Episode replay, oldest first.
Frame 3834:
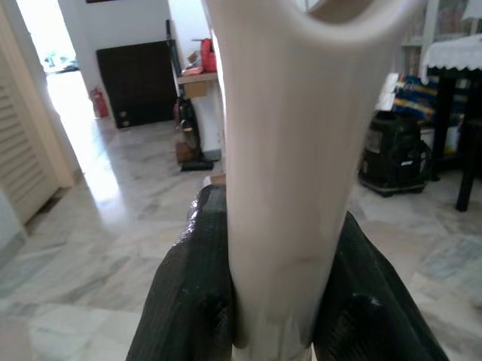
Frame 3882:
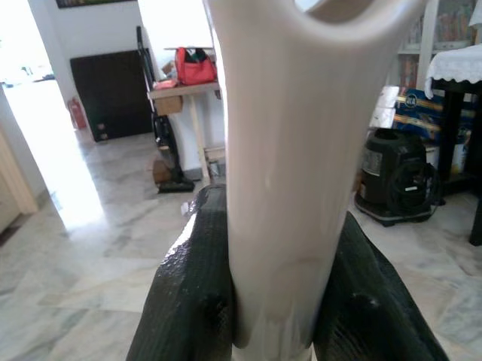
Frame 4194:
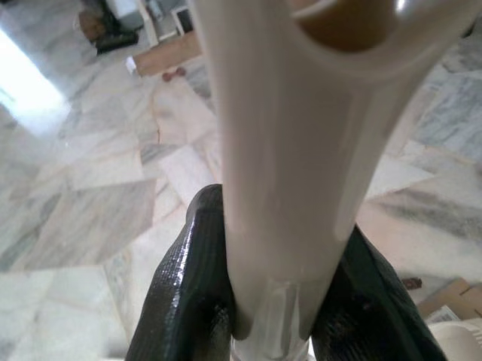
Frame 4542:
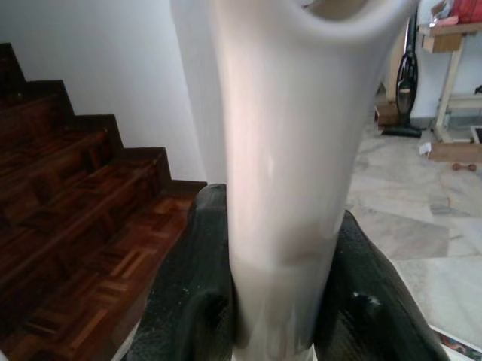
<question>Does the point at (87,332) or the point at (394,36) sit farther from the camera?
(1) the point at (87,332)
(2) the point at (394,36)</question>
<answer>1</answer>
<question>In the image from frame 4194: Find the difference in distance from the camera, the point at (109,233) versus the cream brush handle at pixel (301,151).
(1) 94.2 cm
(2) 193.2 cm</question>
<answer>1</answer>
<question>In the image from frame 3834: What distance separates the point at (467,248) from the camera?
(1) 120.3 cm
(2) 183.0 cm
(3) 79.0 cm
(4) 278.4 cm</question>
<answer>1</answer>
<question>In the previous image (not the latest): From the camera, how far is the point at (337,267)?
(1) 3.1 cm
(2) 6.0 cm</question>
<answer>2</answer>
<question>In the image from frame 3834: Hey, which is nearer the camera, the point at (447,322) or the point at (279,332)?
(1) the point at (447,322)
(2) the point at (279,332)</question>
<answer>2</answer>
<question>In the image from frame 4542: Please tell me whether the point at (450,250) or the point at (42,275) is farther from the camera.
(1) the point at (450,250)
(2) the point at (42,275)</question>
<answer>1</answer>
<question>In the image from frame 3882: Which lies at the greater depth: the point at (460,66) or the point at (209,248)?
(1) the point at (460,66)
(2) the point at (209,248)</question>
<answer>1</answer>
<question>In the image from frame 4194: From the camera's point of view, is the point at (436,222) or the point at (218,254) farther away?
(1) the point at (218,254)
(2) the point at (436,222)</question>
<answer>2</answer>
